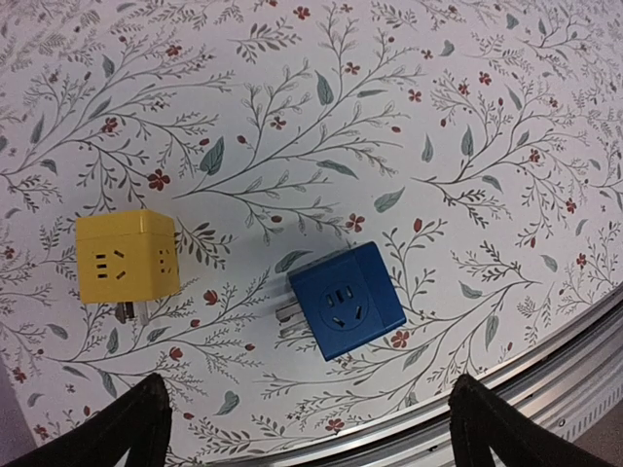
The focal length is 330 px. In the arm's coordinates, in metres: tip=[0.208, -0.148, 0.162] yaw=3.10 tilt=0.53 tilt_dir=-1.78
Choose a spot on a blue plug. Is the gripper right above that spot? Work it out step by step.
Blue plug: pixel (345, 292)
Where the gripper would land: (289, 313)
Gap right in the image ≈ 0.032 m
Gap up in the image ≈ 0.023 m
Image right, in the arm's axes = (cos(yaw), sin(yaw)) = (cos(3.10), sin(3.10)) = (-0.999, 0.042)
Image up, in the arm's axes = (-sin(yaw), cos(yaw)) = (-0.042, -0.999)
Move = gap right × image right + gap up × image up = 0.032 × (-0.999, 0.042) + 0.023 × (-0.042, -0.999) = (-0.033, -0.022) m
Target = tip + move = (0.208, -0.148) + (-0.033, -0.022) = (0.175, -0.170) m
Distance to move = √((-0.033)² + (-0.022)²) = 0.040 m
Lined up (within 0.02 m)? 0.040 ≥ 0.02, so no
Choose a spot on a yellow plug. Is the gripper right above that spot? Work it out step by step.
Yellow plug: pixel (127, 257)
Where the gripper would land: (289, 313)
Gap right in the image ≈ -0.106 m
Gap up in the image ≈ 0.043 m
Image right, in the arm's axes = (cos(yaw), sin(yaw)) = (cos(3.10), sin(3.10)) = (-0.999, 0.042)
Image up, in the arm's axes = (-sin(yaw), cos(yaw)) = (-0.042, -0.999)
Move = gap right × image right + gap up × image up = -0.106 × (-0.999, 0.042) + 0.043 × (-0.042, -0.999) = (0.104, -0.047) m
Target = tip + move = (0.208, -0.148) + (0.104, -0.047) = (0.312, -0.195) m
Distance to move = √(0.104² + (-0.047)²) = 0.114 m
Lined up (within 0.02 m)? 0.114 ≥ 0.02, so no
